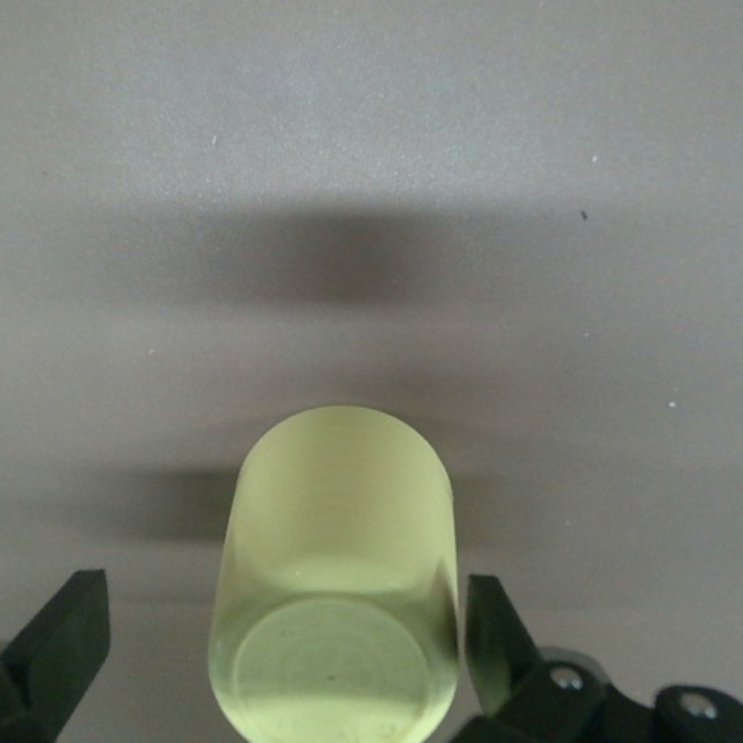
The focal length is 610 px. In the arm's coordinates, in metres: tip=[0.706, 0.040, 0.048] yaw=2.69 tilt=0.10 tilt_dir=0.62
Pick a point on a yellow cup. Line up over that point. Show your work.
Yellow cup: pixel (339, 594)
Where the gripper would land: (292, 589)
Gap right in the image ≈ 0.013 m
Gap up in the image ≈ 0.020 m
Image right, in the arm's axes = (cos(yaw), sin(yaw)) = (cos(2.69), sin(2.69)) = (-0.900, 0.436)
Image up, in the arm's axes = (-sin(yaw), cos(yaw)) = (-0.436, -0.900)
Move = gap right · image right + gap up · image up = 0.013 · (-0.900, 0.436) + 0.020 · (-0.436, -0.900) = (-0.020, -0.012) m
Goal = tip + move = (0.706, 0.040) + (-0.020, -0.012) = (0.686, 0.028) m
Length of the move = √((-0.020)² + (-0.012)²) = 0.023 m
Already lined up (within 0.02 m)? 0.023 ≥ 0.02, so no
